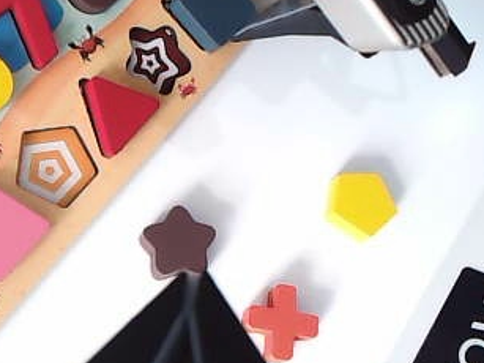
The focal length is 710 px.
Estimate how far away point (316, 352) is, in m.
0.348
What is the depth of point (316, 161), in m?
0.384
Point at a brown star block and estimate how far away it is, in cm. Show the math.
Location: (177, 243)
Opposite edges: (144, 246), (214, 235)
Apparent size = sqrt((214 - 144)**2 + (246 - 235)**2) = 71 px
Actual size ~ 3.4 cm
Distance from the camera = focal length * actual size / apparent size = 710 * 3.4 / 71 = 34.0 cm
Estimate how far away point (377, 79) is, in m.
0.415
